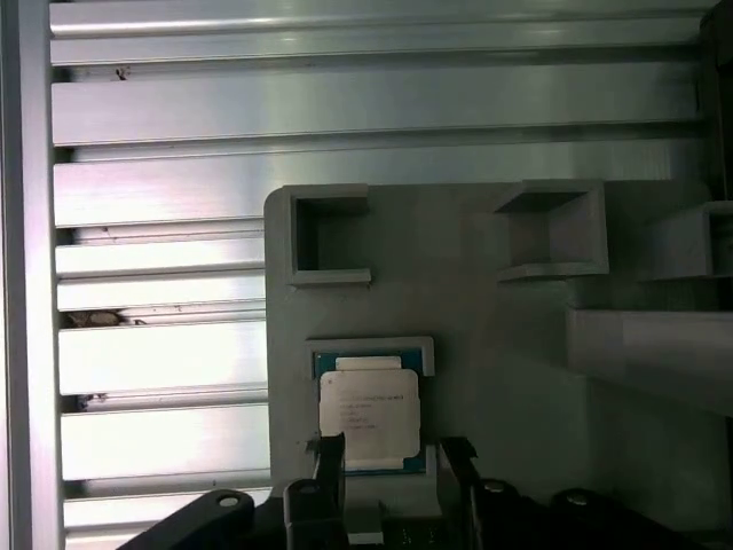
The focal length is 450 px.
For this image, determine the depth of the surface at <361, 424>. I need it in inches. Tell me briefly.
Looks like 7.7 inches.
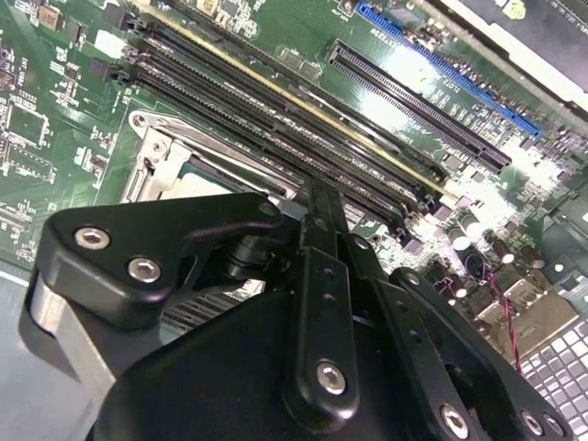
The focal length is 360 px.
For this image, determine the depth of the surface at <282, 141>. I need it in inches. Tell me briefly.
Looks like 6.4 inches.
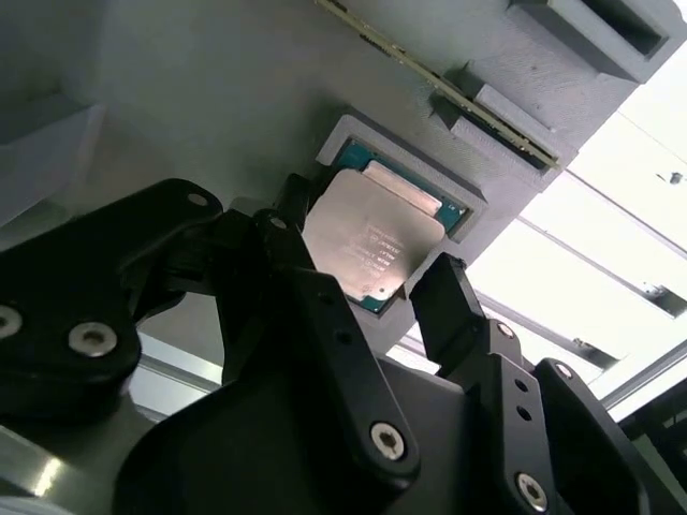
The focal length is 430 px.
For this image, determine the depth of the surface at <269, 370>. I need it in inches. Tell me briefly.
Looks like 3.1 inches.
